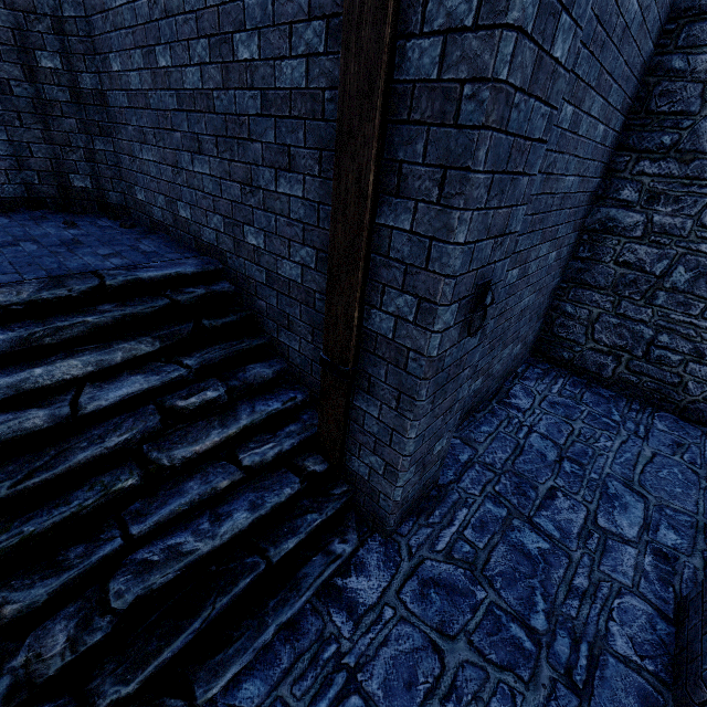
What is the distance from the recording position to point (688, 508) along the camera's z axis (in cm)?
411

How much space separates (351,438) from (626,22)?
4.76 m

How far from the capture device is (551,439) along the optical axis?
4.93 meters

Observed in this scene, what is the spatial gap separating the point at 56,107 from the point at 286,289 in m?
4.91

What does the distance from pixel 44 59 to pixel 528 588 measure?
28.2 ft

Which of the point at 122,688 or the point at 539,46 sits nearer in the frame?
the point at 539,46

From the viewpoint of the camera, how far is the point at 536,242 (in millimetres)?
4113

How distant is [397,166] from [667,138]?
5179 mm

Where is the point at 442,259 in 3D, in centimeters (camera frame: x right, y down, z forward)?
(52, -56, 209)

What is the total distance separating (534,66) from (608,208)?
4818 millimetres

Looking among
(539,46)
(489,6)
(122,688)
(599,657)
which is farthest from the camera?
(599,657)

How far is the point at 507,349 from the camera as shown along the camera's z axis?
17.2ft

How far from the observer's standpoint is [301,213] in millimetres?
3043

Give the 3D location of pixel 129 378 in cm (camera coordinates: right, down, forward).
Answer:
(-197, 22, 311)

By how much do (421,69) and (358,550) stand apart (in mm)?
3636

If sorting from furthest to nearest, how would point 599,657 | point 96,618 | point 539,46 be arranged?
1. point 599,657
2. point 96,618
3. point 539,46

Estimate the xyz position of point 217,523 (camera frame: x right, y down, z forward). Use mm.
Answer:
(-1078, 1340, 2793)

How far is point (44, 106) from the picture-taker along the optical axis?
5094mm

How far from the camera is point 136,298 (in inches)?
141

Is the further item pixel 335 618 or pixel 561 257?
pixel 561 257

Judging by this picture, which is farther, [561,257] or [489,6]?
[561,257]

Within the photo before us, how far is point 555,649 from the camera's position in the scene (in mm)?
2775

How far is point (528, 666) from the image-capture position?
2.66m
